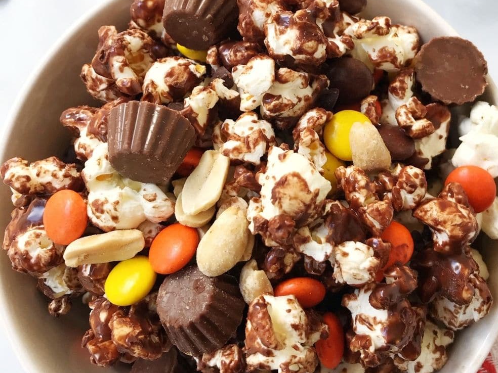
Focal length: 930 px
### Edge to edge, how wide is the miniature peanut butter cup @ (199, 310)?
Roughly 0.020m.

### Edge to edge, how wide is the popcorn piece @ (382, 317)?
Roughly 0.017m.

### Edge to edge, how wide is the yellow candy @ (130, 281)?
Roughly 0.010m.

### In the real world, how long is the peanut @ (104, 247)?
0.019m or so.

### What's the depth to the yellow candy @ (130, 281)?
I'd estimate 0.213m.

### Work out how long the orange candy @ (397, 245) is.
My estimate is 0.014m.

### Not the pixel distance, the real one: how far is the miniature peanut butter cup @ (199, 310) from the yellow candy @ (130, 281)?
About 0.019m.

